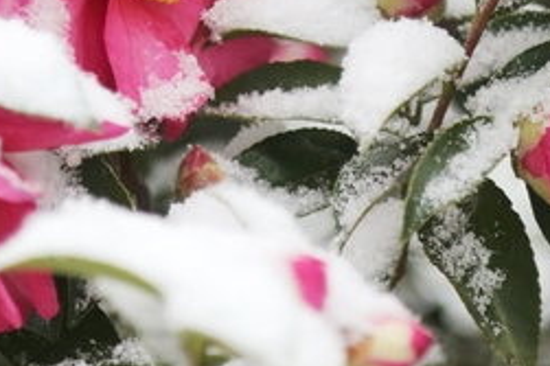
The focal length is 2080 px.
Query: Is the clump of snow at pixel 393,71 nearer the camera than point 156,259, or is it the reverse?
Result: point 156,259
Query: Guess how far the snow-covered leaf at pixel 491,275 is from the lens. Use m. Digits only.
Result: 0.397
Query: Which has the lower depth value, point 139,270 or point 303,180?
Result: point 139,270
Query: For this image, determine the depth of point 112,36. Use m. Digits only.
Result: 0.385
